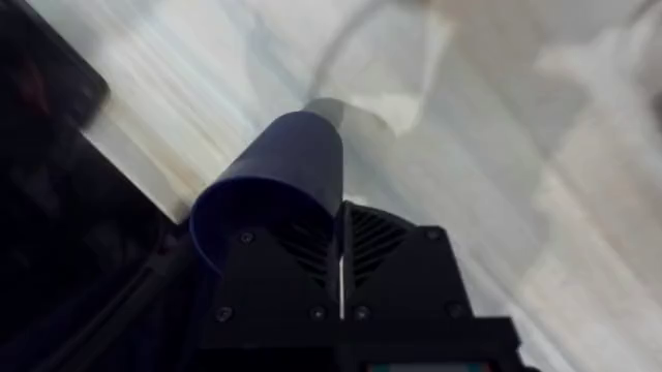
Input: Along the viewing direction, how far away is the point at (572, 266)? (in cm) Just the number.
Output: 30.1
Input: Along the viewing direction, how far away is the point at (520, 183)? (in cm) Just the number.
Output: 28.2
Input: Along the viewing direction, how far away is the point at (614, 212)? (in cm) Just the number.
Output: 27.4
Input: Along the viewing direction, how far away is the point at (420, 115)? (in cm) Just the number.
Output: 27.9
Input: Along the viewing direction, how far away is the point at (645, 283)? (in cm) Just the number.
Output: 29.3
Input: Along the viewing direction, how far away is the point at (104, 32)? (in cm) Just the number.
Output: 31.2
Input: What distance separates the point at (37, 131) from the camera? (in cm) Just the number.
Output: 36.5
